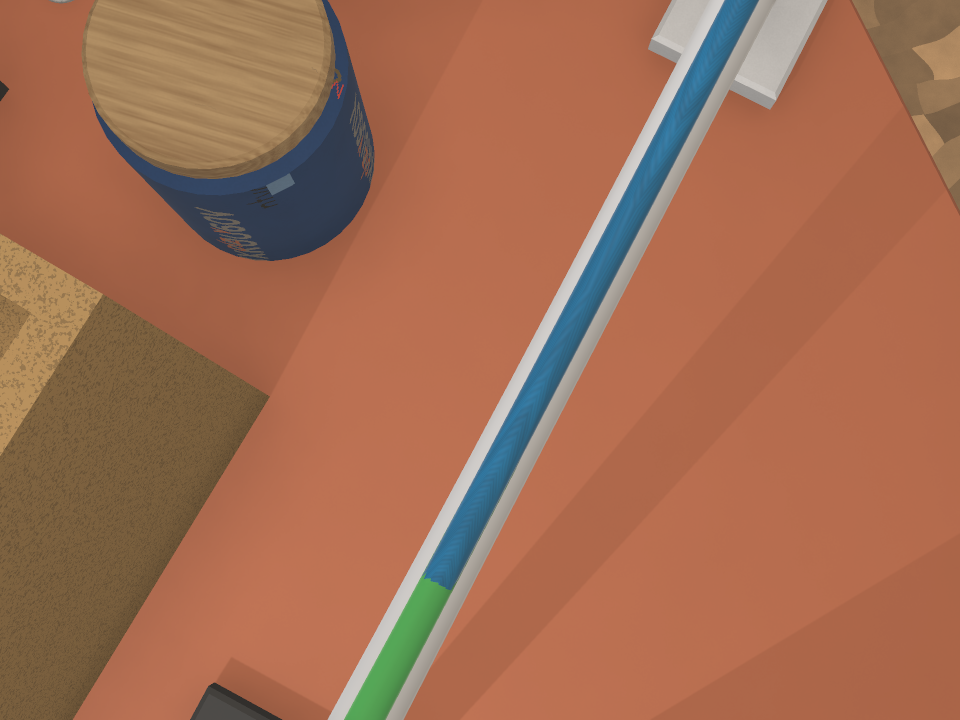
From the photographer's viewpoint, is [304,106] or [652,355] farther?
[652,355]

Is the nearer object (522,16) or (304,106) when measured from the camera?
(304,106)

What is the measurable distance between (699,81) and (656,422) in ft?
0.85

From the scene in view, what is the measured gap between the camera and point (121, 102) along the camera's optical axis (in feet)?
1.26

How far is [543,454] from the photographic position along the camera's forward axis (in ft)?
1.62

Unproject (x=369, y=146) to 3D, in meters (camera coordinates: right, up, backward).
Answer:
(-0.044, 0.085, -0.482)

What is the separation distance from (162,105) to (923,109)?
1149 mm

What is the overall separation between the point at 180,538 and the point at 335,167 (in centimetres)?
16.4

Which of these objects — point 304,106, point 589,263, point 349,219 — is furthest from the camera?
point 349,219

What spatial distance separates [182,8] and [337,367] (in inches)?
6.45

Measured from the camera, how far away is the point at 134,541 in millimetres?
421

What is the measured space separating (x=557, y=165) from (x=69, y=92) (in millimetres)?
209

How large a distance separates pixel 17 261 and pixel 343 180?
0.19m

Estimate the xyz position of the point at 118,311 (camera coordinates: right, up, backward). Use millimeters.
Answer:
(-87, 12, -293)

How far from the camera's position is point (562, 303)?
0.26 meters

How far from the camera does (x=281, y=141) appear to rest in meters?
0.38

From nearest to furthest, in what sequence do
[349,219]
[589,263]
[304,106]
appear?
[589,263], [304,106], [349,219]

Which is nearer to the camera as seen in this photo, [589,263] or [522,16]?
[589,263]

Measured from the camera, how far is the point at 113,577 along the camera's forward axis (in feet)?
1.38

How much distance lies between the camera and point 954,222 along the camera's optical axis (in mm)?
506

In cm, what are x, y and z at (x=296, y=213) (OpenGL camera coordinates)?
(-6.7, 5.3, -44.3)

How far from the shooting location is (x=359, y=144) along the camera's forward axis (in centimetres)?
45.4

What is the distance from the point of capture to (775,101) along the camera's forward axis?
1.642 ft
